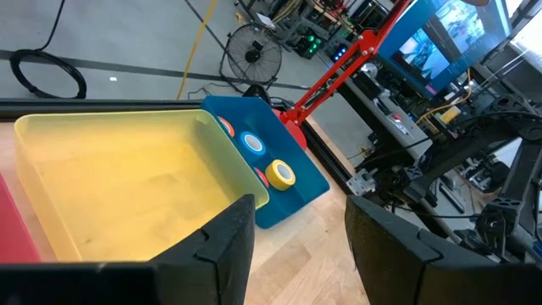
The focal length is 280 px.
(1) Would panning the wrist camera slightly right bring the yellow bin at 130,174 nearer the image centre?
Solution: no
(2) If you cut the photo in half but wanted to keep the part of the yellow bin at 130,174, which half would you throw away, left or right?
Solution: right
